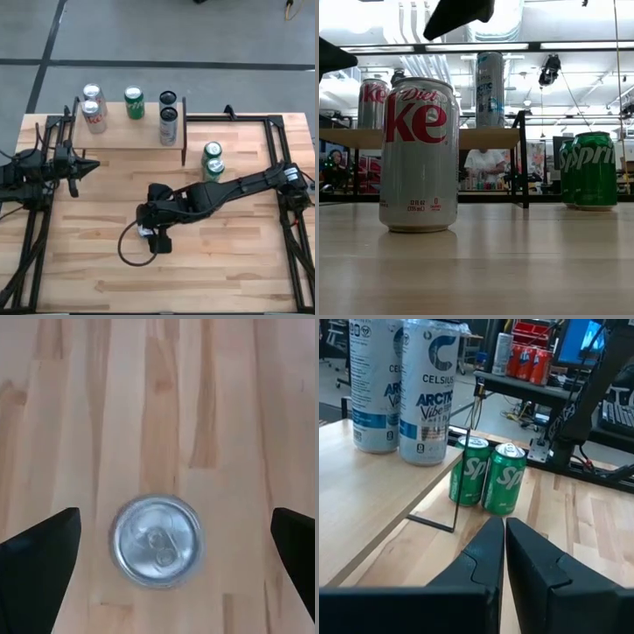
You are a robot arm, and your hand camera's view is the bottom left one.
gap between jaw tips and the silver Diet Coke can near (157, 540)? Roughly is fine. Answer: ~7 centimetres
